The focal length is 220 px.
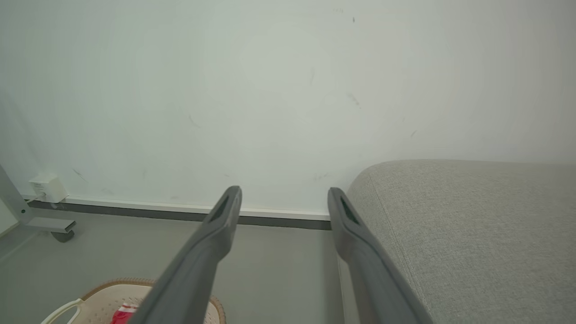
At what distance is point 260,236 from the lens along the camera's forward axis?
0.73 m

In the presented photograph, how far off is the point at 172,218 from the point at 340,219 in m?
0.84

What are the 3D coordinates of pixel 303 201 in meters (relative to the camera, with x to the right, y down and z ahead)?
(0.053, 0.069, 0.700)

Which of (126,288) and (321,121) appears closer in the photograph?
(126,288)

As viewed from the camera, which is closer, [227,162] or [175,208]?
[227,162]

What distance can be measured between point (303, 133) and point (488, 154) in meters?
0.49

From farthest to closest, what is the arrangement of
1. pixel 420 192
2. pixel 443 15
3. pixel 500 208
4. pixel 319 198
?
pixel 319 198, pixel 443 15, pixel 420 192, pixel 500 208

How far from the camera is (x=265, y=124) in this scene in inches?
22.83

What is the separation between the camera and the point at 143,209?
0.79 meters

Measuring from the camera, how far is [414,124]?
0.54 m

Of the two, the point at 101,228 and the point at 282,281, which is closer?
the point at 282,281

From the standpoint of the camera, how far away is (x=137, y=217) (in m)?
0.81

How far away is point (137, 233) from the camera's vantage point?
29.12 inches

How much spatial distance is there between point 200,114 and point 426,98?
0.57m

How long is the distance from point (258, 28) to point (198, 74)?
18.2 centimetres

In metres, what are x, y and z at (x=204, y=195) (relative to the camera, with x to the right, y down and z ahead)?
(-0.276, 0.055, 0.731)

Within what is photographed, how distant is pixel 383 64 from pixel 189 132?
20.64 inches

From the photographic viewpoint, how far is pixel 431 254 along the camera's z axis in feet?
0.82

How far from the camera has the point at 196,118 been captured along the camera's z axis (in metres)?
0.59

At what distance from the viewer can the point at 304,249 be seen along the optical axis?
683 millimetres

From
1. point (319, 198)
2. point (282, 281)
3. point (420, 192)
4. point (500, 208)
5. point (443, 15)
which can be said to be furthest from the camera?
point (319, 198)

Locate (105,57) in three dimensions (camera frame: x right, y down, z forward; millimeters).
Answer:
(-457, -310, 532)

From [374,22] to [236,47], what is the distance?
0.30 meters
